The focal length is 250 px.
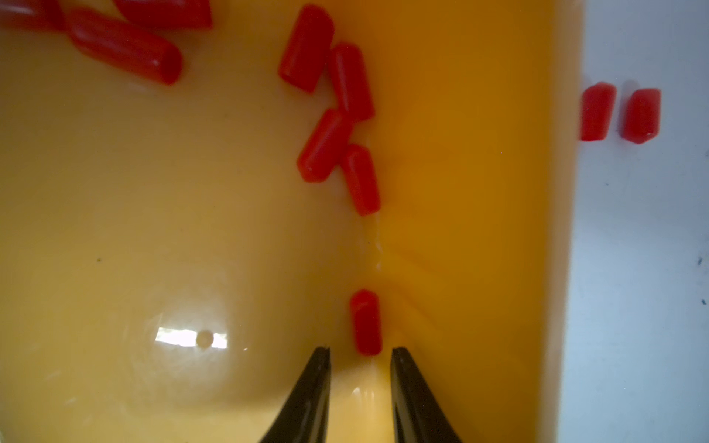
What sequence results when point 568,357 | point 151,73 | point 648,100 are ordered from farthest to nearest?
point 568,357, point 648,100, point 151,73

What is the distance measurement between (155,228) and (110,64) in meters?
0.046

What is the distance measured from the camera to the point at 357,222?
98 millimetres

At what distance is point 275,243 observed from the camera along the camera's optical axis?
9.2cm

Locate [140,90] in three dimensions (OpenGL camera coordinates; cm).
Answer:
(-6.5, 3.7, -7.5)

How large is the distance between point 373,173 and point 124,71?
3.23 inches

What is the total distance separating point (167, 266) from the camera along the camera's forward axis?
0.275 feet

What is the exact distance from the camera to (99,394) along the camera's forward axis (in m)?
0.083

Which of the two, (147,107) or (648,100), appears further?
(648,100)

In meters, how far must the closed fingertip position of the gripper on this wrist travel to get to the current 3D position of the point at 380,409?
0.029

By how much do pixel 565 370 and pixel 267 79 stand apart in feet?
0.677

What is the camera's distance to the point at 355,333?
100 mm

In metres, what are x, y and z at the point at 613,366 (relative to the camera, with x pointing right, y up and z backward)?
(0.162, -0.086, -0.155)

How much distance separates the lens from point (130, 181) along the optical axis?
78 millimetres

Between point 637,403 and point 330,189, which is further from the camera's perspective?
point 637,403

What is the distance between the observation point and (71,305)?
0.079 meters

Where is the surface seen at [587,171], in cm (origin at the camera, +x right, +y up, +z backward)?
(12.1, 2.3, -12.9)

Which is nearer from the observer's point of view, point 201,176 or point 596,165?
point 201,176

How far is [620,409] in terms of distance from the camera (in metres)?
0.163

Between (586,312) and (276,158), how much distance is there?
18.4cm

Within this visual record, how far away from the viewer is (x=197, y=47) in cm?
7.8

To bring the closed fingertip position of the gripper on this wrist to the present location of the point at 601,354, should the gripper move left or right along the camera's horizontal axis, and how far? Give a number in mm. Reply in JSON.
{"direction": "right", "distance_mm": 149}

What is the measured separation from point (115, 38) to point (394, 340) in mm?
126

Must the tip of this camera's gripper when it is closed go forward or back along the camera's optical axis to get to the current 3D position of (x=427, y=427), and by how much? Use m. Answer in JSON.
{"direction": "back", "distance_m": 0.035}

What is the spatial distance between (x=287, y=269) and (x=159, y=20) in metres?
0.082

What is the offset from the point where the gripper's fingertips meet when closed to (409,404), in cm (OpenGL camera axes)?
(1.5, 0.2, 2.5)

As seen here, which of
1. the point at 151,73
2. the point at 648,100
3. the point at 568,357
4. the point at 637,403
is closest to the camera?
the point at 151,73
